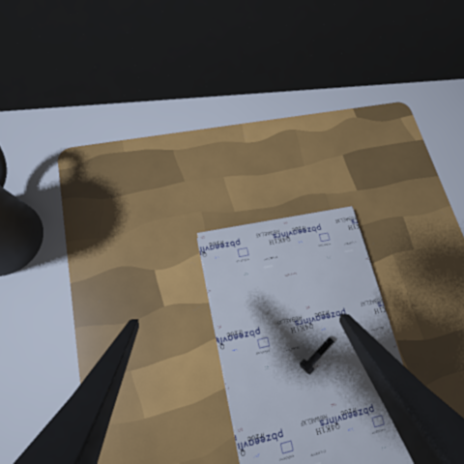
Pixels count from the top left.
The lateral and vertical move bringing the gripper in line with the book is 4.5 centimetres to the right and 7.5 centimetres down.
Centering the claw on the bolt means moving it 6.7 centimetres to the right and 9.0 centimetres down.
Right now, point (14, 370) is 21.4 centimetres from the gripper tips.
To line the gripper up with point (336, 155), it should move 11.7 centimetres to the right and 4.7 centimetres up.
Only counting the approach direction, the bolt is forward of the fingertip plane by 7.1 centimetres.
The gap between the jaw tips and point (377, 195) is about 24.4 centimetres.
